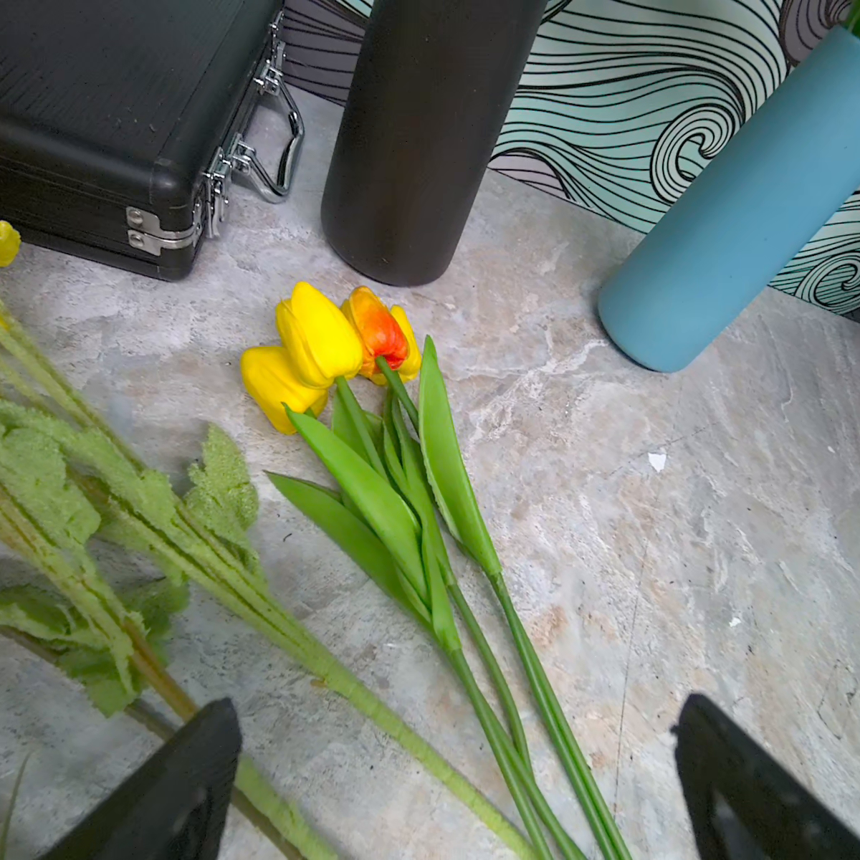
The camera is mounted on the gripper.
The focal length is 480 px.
Prompt: Seen from the camera, in which direction would pushing the blue vase sideways never bring it nearer to the yellow bloom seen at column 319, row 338: right or left?
Response: right

Prompt: If the photo were cut vertically halfway between the blue vase and the yellow bloom, would the blue vase be on the left or right piece?
Response: right

Prompt: If a loop walks image rows from top to bottom, which of the blue vase or the yellow bloom does it hit first?
Response: the blue vase

